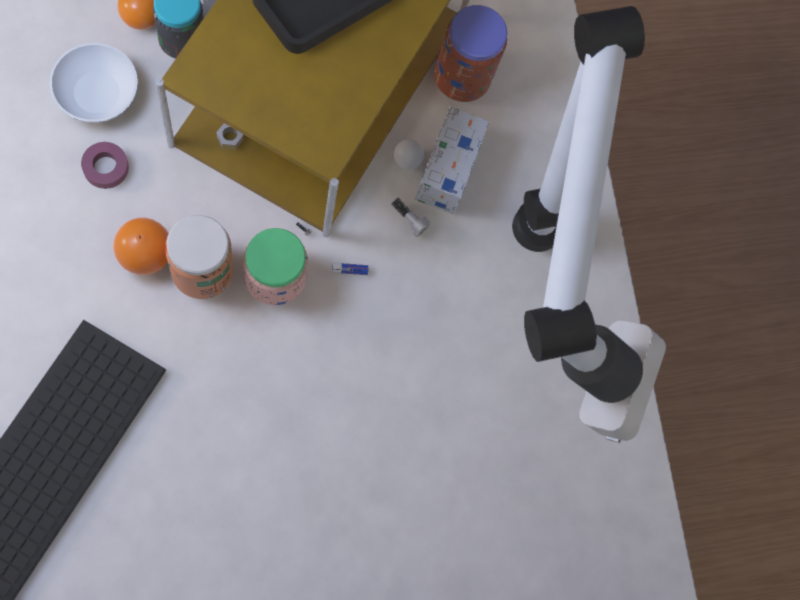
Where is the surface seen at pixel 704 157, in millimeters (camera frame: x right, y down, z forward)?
(659, -308, 2599)

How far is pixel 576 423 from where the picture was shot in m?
1.657

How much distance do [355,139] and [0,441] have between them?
0.602m

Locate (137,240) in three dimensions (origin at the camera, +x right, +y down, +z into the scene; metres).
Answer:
(-0.346, -0.078, 1.584)

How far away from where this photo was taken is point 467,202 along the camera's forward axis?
1726 mm

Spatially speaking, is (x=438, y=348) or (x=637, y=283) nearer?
(x=438, y=348)

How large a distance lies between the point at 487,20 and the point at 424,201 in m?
0.265

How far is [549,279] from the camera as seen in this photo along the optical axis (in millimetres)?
1258

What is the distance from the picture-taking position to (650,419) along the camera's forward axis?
167.0cm

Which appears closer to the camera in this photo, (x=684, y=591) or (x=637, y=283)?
(x=684, y=591)

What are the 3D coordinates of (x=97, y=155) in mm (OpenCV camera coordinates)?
(-420, -201, 1669)

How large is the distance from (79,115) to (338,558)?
70.9cm

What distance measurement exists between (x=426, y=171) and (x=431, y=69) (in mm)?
202

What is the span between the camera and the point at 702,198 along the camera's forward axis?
101.28 inches

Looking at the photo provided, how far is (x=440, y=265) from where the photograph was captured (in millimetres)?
1697

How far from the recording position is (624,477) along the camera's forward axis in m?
1.645

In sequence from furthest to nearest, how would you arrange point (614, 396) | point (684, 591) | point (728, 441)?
point (728, 441) > point (684, 591) > point (614, 396)

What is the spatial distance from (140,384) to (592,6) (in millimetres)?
1529

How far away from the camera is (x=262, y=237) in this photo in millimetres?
1579

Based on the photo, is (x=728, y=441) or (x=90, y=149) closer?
(x=90, y=149)

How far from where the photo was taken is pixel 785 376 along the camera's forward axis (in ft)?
8.157

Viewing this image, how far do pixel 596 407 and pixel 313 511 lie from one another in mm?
437

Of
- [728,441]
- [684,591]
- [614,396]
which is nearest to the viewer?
[614,396]
